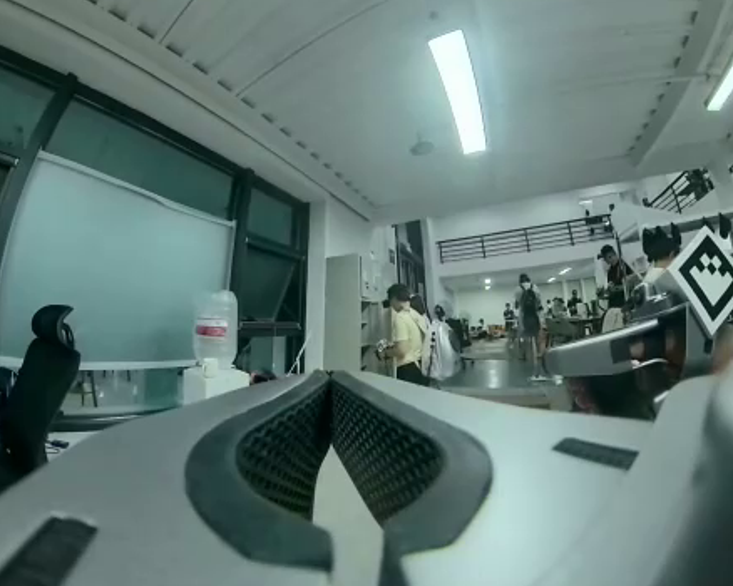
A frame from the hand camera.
nearer to lens (pixel (435, 372) / pixel (315, 355)): pixel (435, 372)
nearer to lens (pixel (268, 355) / pixel (444, 240)): pixel (268, 355)
nearer to lens (pixel (300, 322) / pixel (348, 128)): pixel (348, 128)
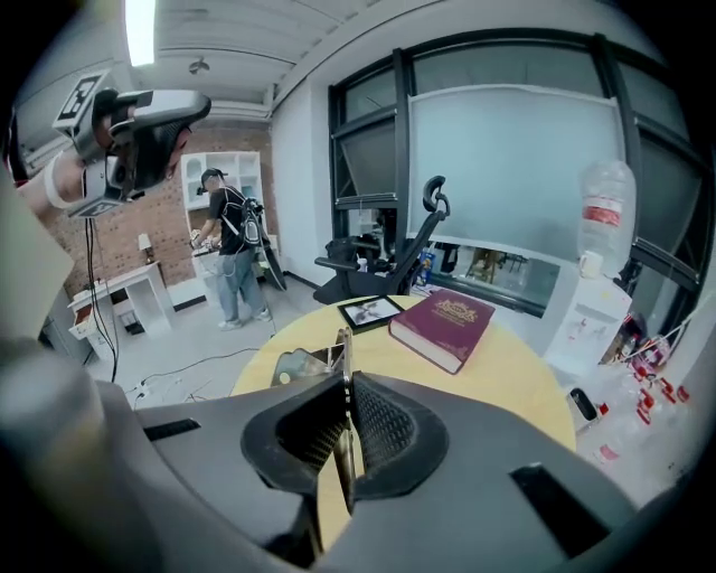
nearer to lens (pixel (394, 306) / pixel (364, 171)): pixel (394, 306)
nearer to lens (pixel (479, 234) / pixel (318, 181)): pixel (479, 234)
nearer to lens (pixel (238, 362) / pixel (205, 328)): pixel (238, 362)
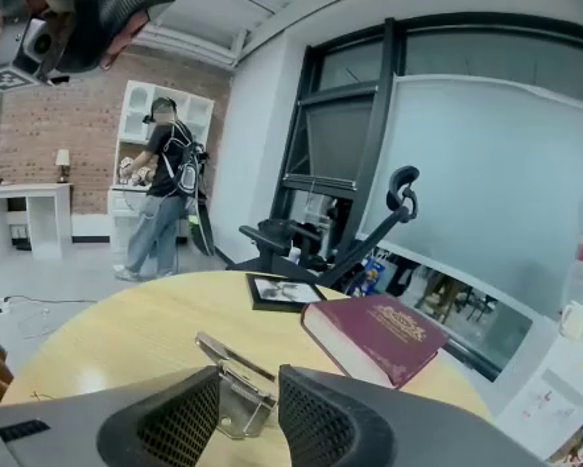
nearer to lens (pixel (205, 137) / pixel (82, 256)): pixel (82, 256)
nearer to lens (pixel (369, 279) / pixel (211, 151)): pixel (369, 279)
nearer to lens (pixel (220, 143) / pixel (74, 170)): pixel (74, 170)
